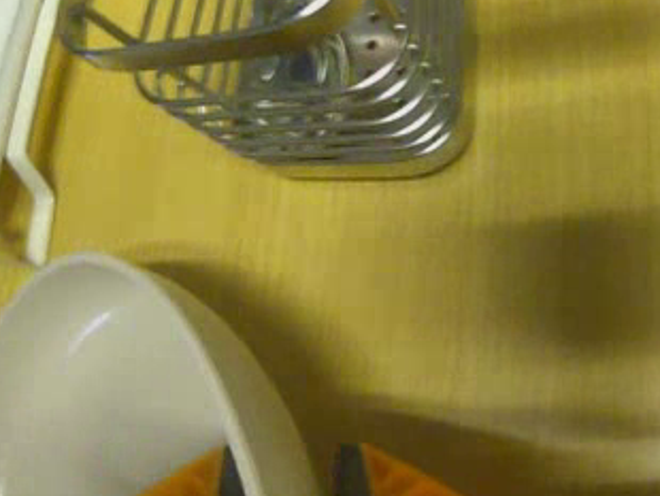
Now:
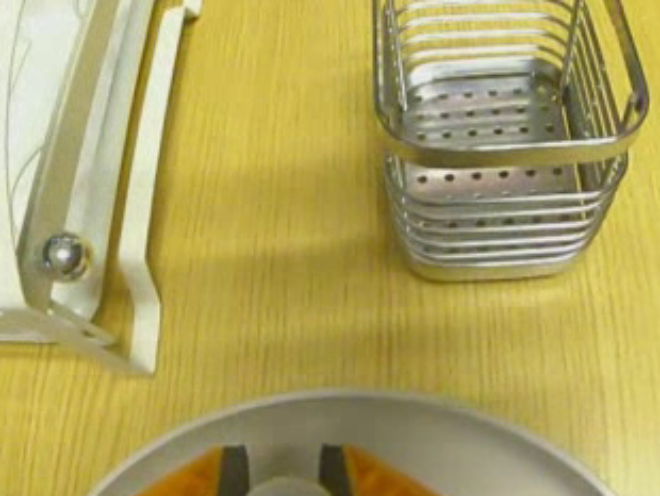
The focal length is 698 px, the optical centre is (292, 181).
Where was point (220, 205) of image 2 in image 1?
[115, 94]
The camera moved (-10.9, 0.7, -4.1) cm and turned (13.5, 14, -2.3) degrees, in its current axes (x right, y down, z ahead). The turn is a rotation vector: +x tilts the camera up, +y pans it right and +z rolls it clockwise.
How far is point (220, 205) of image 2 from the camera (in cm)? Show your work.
In image 1: (115, 94)
Lens distortion: too large to triangulate
Depth ≈ 30.0 cm
